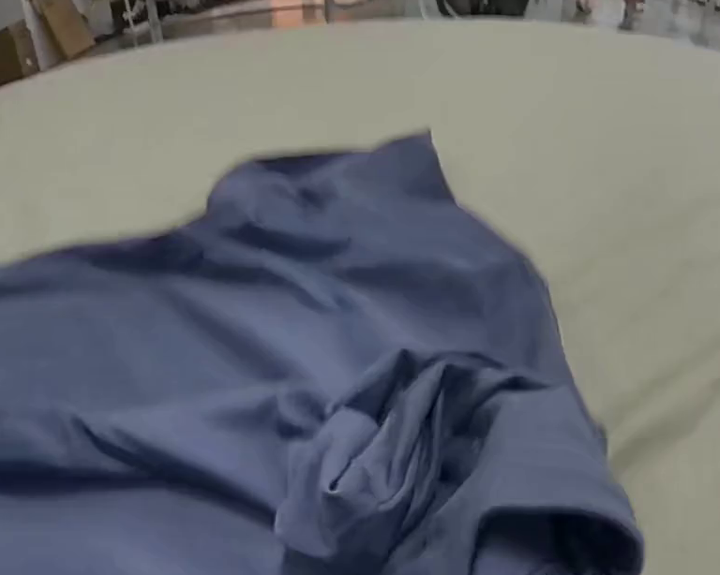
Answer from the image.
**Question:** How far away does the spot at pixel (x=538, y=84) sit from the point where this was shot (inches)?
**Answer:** Approximately 22.9in.

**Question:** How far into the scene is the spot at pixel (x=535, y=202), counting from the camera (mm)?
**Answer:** Approximately 364mm.

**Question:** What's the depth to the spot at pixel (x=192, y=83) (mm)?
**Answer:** Approximately 711mm.

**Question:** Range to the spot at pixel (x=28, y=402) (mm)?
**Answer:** Approximately 246mm.

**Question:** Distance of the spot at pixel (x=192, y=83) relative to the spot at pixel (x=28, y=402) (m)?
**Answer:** Approximately 0.578m.

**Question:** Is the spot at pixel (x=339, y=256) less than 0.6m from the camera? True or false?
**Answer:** True.

